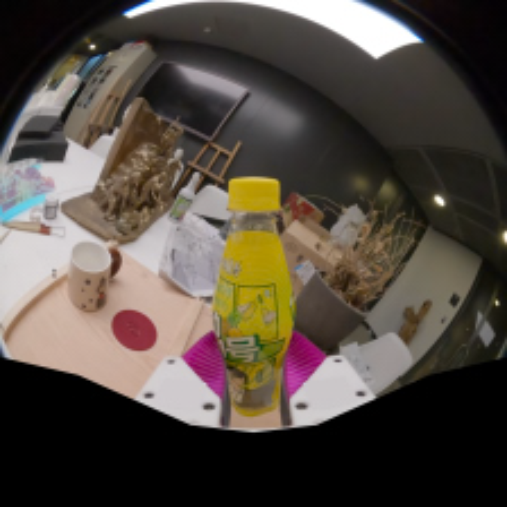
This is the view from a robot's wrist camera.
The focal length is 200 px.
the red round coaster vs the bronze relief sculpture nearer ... red round coaster
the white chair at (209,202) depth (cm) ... 174.3
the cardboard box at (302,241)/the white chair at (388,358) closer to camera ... cardboard box
